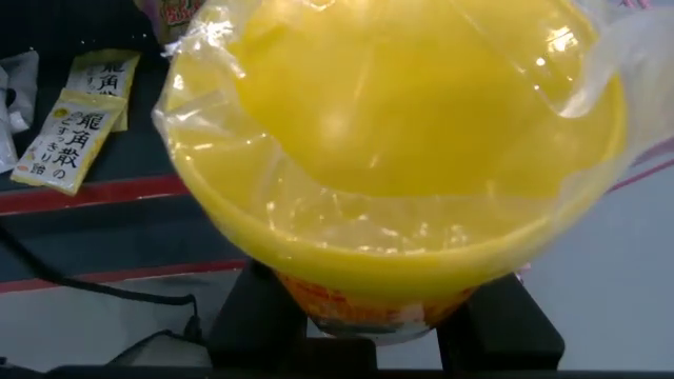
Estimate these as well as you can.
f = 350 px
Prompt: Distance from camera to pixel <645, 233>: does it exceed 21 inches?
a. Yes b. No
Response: a.

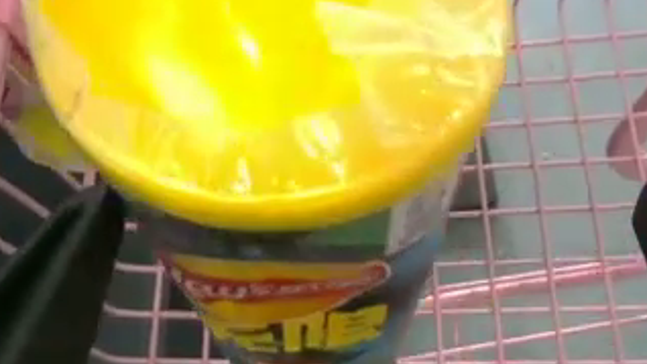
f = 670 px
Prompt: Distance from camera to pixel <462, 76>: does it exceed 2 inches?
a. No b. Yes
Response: b.

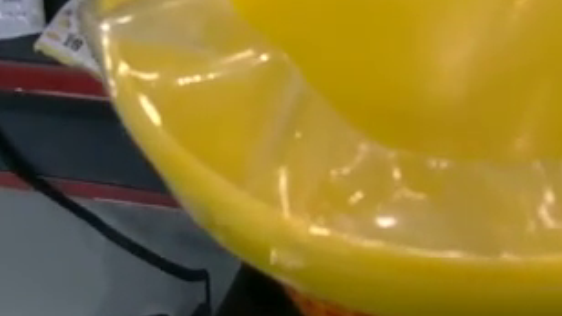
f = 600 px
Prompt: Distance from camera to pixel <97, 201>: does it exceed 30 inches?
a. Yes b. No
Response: a.

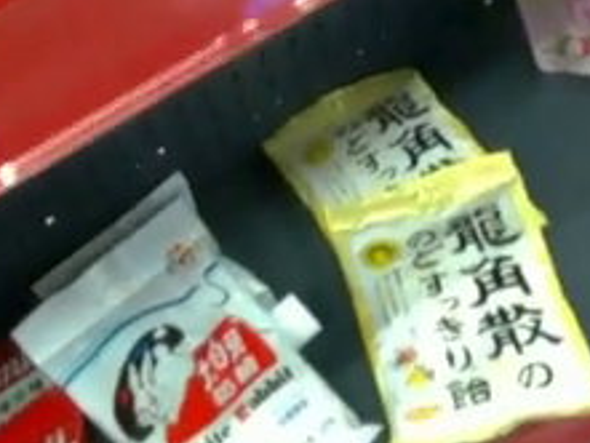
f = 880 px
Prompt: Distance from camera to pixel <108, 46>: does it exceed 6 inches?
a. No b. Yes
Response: b.

